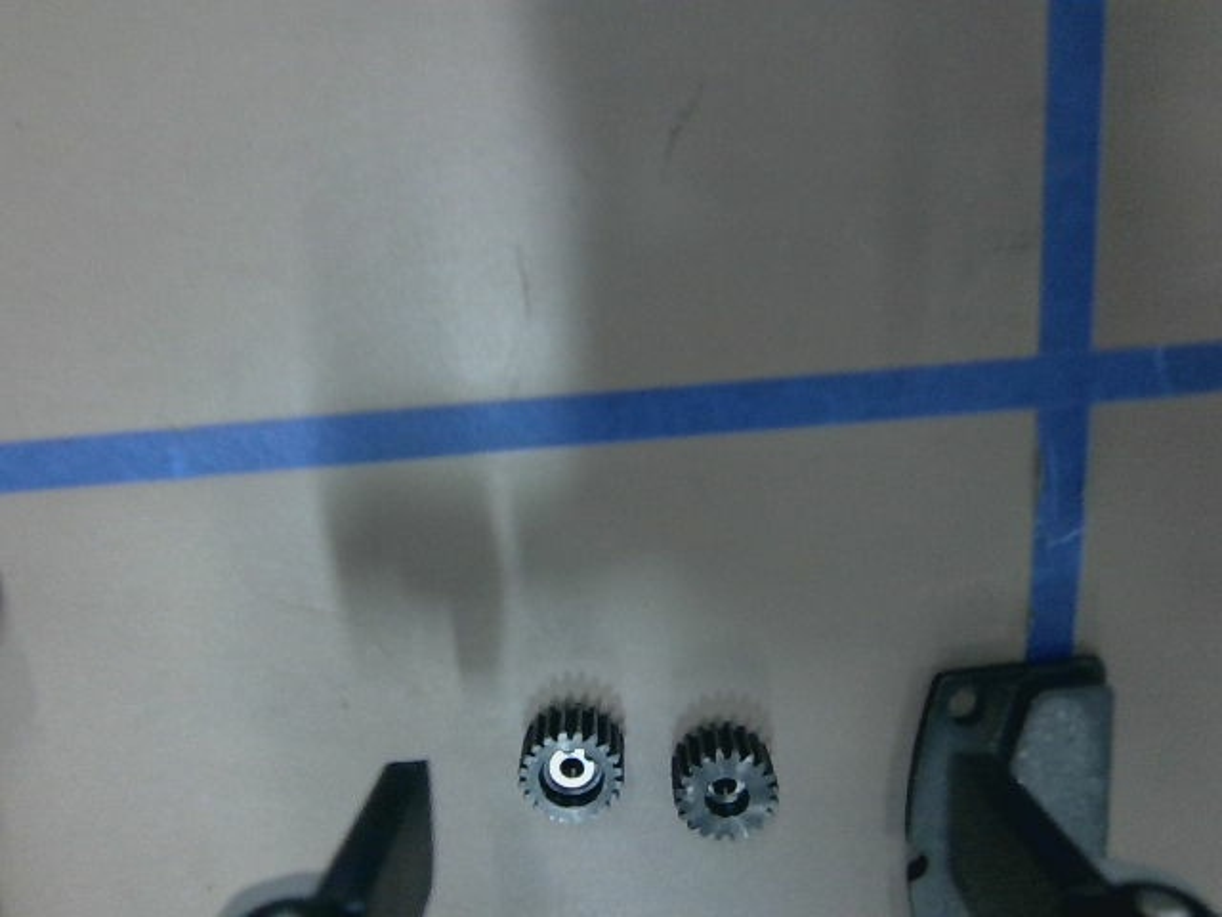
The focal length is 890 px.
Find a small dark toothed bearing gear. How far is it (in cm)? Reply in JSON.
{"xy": [569, 772], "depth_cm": 18.5}
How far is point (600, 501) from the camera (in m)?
0.17
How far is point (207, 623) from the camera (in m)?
0.18
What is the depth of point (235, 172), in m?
0.16
